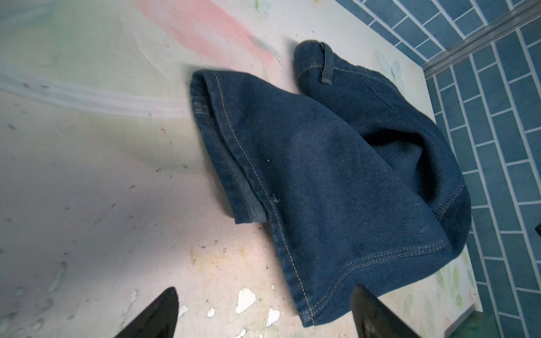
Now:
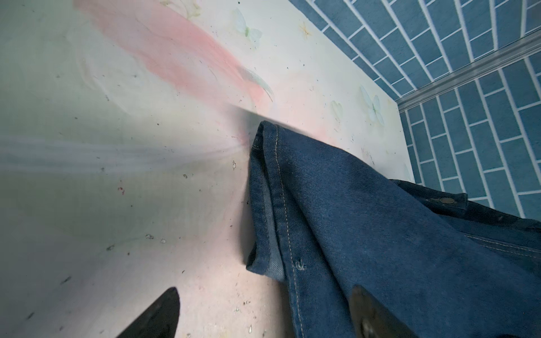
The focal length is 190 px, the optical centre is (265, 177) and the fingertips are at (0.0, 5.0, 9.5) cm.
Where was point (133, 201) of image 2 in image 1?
[171, 139]
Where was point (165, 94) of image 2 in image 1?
[190, 60]
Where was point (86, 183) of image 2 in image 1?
[140, 124]
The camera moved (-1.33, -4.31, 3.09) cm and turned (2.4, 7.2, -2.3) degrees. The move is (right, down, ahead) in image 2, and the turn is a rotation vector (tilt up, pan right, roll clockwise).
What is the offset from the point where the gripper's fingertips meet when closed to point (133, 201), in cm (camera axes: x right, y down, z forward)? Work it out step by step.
In image 1: (171, 139)
Lens distortion: small
Without the rotation = (171, 139) rotated by (-2.4, -7.2, 2.3) degrees = (142, 140)
Shift in y = 140 - 201 = -61 px
Pixels from centre = 140 - 177 = -37 px
Depth = (focal length * move down - pixels from centre * move ahead) / shift = (190 * (-4.31) - (-37) * 3.09) / (-61) = (-818.9 - (-114.33)) / (-61) = -704.57 / (-61) = 11.6 cm
Right of the camera: about -8.1 cm
Down from the camera: about 1.3 cm
From the fingertips = (right, down, depth) - fingertips = (-8.1, 1.3, 11.6) - (0.0, 5.0, 9.5) = (-8.1, -3.7, 2.1) cm
Is that point where the fingertips would close? no
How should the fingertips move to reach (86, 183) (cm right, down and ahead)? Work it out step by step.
In image 1: (140, 124)
Lens distortion: small
Without the rotation = (140, 124) rotated by (-2.4, -7.2, 2.3) degrees = (107, 122)
Shift in y = 122 - 183 = -61 px
Pixels from centre = 122 - 177 = -55 px
Depth = (focal length * move down - pixels from centre * move ahead) / shift = (190 * (-4.31) - (-55) * 3.09) / (-61) = (-818.9 - (-169.95)) / (-61) = -648.95 / (-61) = 10.6 cm
Right of the camera = (x - centre x) * depth / focal length = (86 - 265) * 10.6 / 190 = -10.0 cm
Down from the camera = (y - centre y) * depth / focal length = (183 - 177) * 10.6 / 190 = 0.3 cm
From the fingertips = (right, down, depth) - fingertips = (-10.0, 0.3, 10.6) - (0.0, 5.0, 9.5) = (-10.0, -4.7, 1.1) cm
Is that point where the fingertips would close? no
